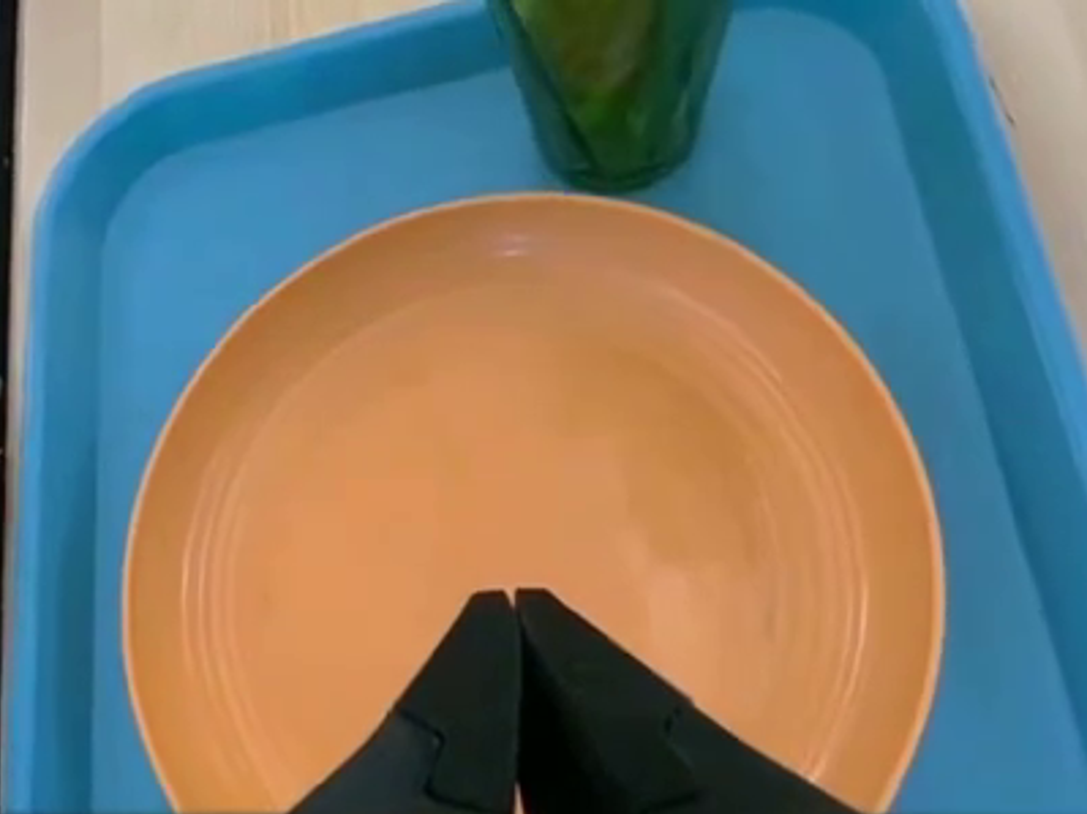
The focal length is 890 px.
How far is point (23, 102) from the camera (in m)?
0.425
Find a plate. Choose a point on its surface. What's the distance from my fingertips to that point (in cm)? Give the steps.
Where the fingertips would meet: at (517, 642), depth ≈ 10.9 cm
Plate: at (538, 396), depth ≈ 31.0 cm
Forward = object depth − fingertip depth = 31.0 − 10.9 = 20.1 cm
Right of the fingertips ≈ 2.7 cm
Down from the fingertips ≈ -5.2 cm
Straight-line distance = √(forward² + right² + down²) = √(20.1² + 2.7² + (-5.2)²) = 20.9 cm
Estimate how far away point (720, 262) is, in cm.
28.4
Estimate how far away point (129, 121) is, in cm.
37.9
